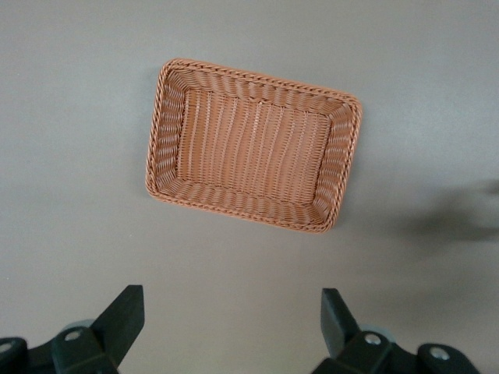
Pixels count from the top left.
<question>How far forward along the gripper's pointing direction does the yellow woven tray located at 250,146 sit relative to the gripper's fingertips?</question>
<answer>42 centimeters.</answer>
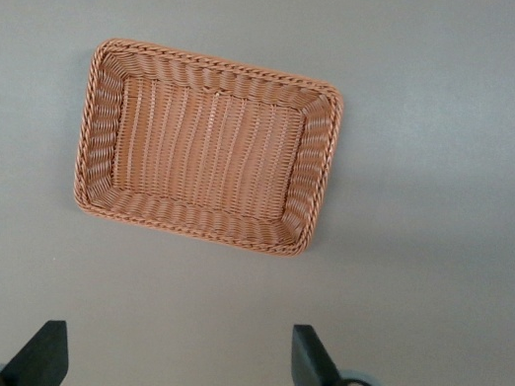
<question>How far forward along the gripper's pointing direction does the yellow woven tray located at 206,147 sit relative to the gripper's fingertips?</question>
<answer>43 centimeters.</answer>
